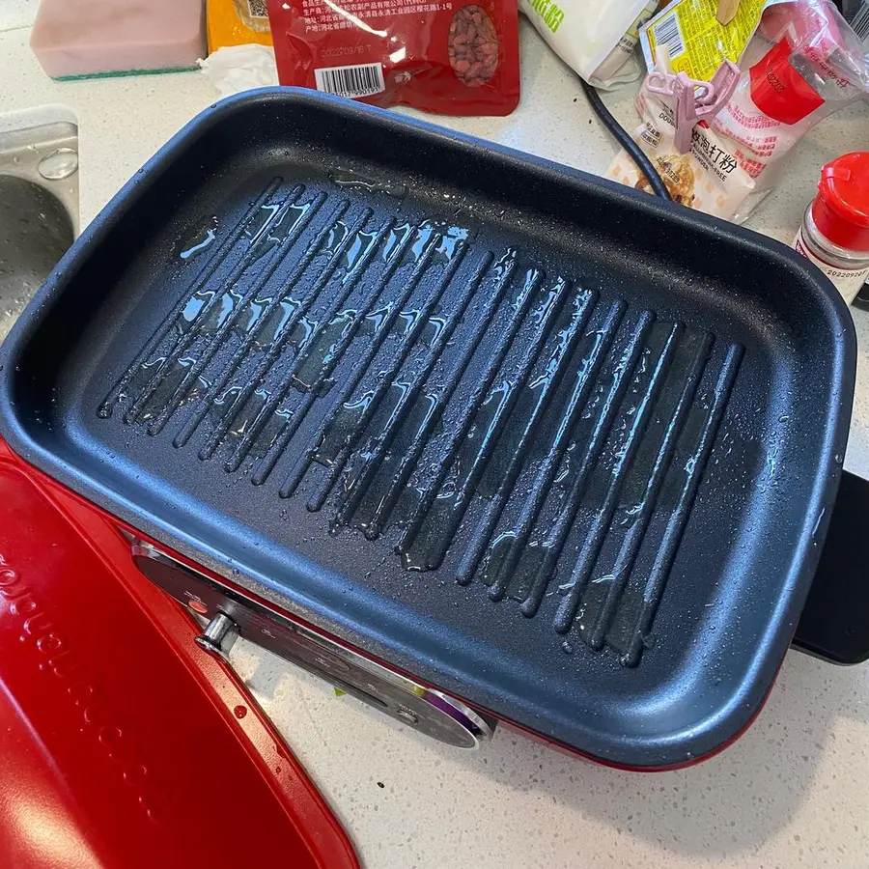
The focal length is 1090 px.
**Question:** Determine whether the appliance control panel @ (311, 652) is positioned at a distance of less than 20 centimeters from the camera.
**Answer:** no

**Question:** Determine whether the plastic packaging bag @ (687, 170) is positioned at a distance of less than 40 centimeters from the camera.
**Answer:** no

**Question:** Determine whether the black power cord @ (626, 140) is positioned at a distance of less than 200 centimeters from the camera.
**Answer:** yes

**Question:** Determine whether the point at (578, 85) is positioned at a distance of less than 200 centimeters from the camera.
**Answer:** yes

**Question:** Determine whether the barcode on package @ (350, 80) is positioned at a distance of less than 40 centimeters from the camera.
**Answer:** no

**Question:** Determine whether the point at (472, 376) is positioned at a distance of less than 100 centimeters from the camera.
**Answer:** yes

